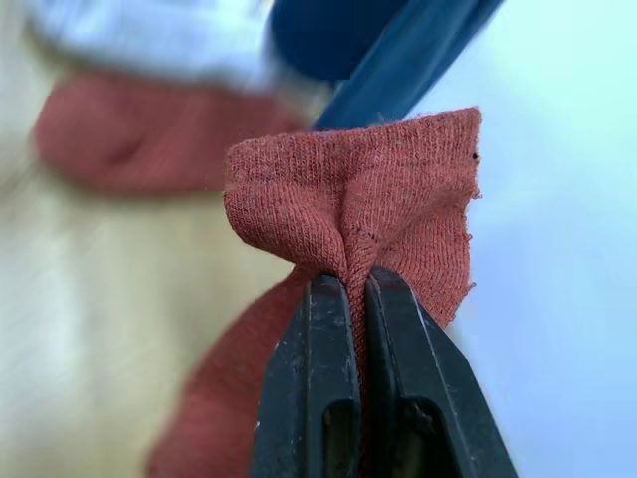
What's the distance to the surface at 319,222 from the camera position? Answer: 97 millimeters
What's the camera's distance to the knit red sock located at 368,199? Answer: 101 millimeters
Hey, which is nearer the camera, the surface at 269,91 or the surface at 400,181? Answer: the surface at 400,181
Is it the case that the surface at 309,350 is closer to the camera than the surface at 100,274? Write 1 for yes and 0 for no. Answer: 1
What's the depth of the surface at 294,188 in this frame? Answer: 105 millimeters
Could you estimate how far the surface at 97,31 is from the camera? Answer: 228 millimeters
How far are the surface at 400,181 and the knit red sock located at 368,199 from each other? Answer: 10 millimeters
